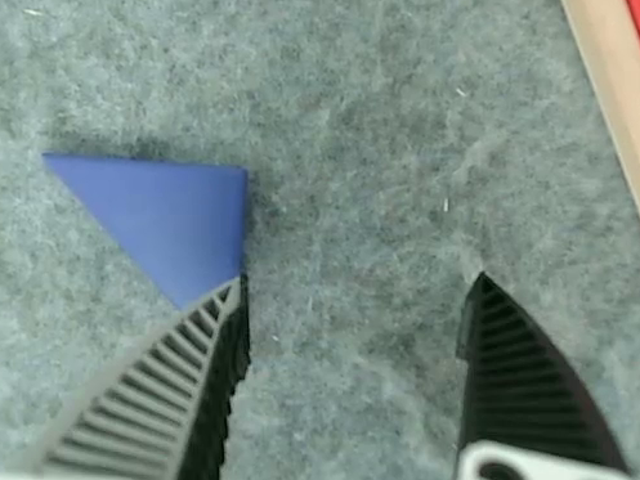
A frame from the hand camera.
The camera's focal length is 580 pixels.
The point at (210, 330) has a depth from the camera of 4.3 in.
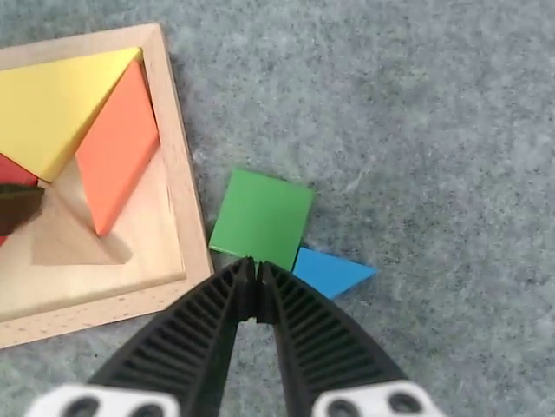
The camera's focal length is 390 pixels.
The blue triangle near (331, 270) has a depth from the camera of 6.3 in.
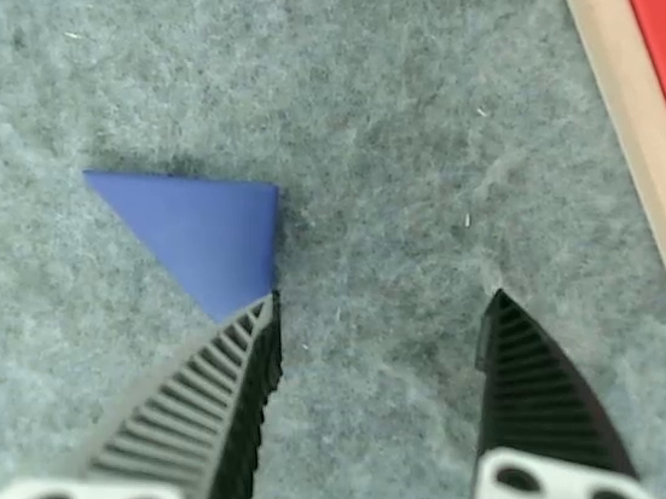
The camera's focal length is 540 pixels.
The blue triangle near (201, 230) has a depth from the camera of 5.3 in.
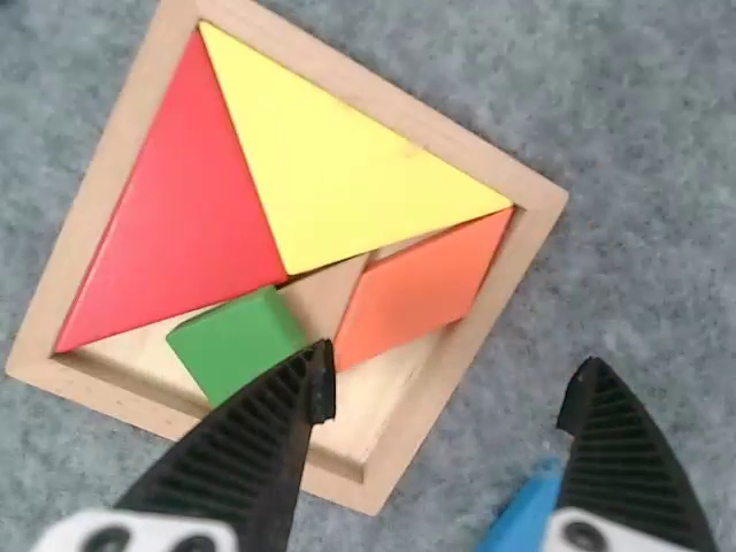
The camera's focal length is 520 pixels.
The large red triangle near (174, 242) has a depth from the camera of 5.6 in.
